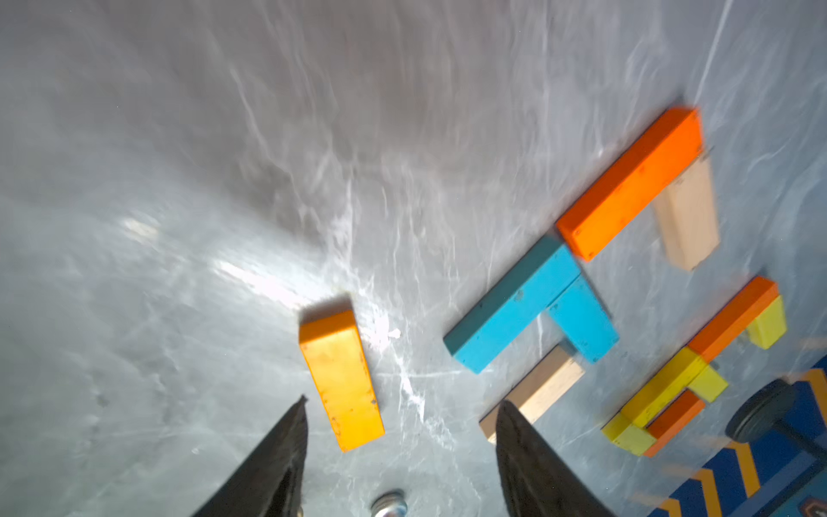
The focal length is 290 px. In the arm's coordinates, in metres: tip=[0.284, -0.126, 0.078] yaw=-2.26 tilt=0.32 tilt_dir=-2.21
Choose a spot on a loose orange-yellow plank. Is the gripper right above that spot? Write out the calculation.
Loose orange-yellow plank: at (343, 381)
Where the gripper would land: (362, 296)
Offset right in the picture ≈ -0.016 m
Offset up in the picture ≈ -0.038 m
Picture right, in the arm's axes = (cos(yaw), sin(yaw)) = (cos(-2.26), sin(-2.26)) = (-0.636, -0.772)
Picture up, in the arm's axes = (-sin(yaw), cos(yaw)) = (0.772, -0.636)
Move = offset right · picture right + offset up · picture up = -0.016 · (-0.636, -0.772) + (-0.038) · (0.772, -0.636) = (-0.019, 0.037) m
New position = tip + move = (0.284, -0.126) + (-0.019, 0.037) = (0.265, -0.089) m
Length of the move = √((-0.019)² + 0.037²) = 0.042 m
Lined up (within 0.02 m)? 0.042 ≥ 0.02, so no
